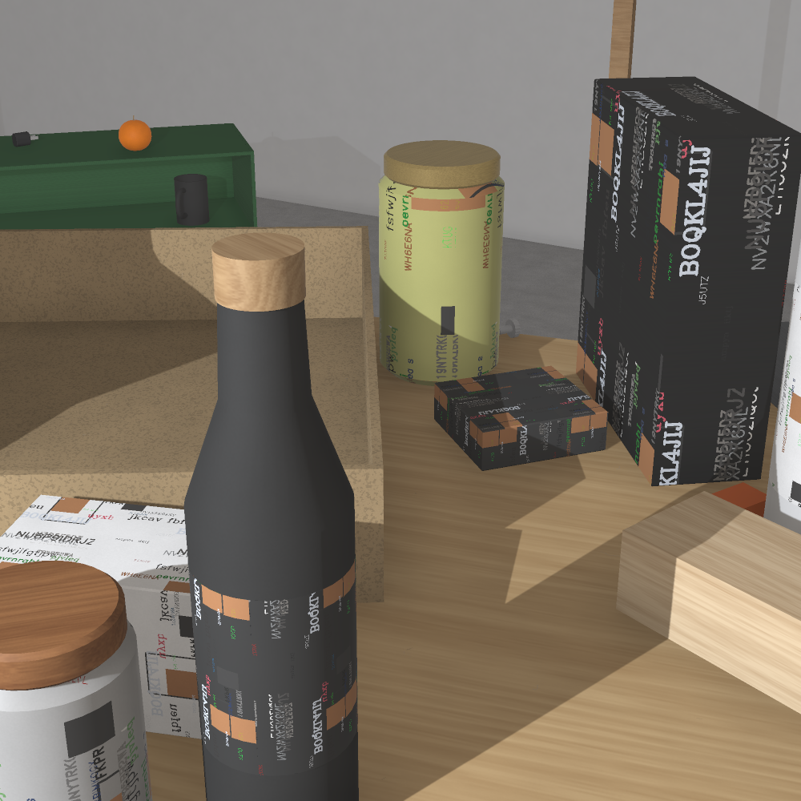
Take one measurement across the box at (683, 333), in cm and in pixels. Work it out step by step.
Physical size ≈ 25.6 cm
Edge pixels: (674, 484), (700, 79)
Apparent size = sqrt((700 - 674)^2 + (484 - 79)^2) = 406 px
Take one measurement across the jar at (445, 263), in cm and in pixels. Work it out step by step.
Physical size ≈ 8.2 cm
Edge pixels: (379, 263), (501, 263)
Apparent size = 501 - 379 = 122 px
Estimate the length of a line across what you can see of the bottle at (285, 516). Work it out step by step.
Physical size ≈ 5.8 cm
Edge pixels: (185, 518), (354, 515)
Apparent size = sqrt((354 - 185)^2 + (518 - 515)^2) = 169 px
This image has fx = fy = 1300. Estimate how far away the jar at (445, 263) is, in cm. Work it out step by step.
Distance from the camera = focal length * physical size / apparent size = 1300 * 8.2 / 122 = 87.4 cm
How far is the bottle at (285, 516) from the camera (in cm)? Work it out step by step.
Distance from the camera = focal length * physical size / apparent size = 1300 * 5.8 / 169 = 44.6 cm
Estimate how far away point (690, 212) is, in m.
0.692
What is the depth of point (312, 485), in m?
0.436
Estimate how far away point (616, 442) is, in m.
0.813
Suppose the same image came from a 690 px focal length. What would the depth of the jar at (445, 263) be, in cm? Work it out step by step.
Distance from the camera = focal length * physical size / apparent size = 690 * 8.2 / 122 = 46.4 cm
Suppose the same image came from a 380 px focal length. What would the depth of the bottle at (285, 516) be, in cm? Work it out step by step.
Distance from the camera = focal length * physical size / apparent size = 380 * 5.8 / 169 = 13.0 cm
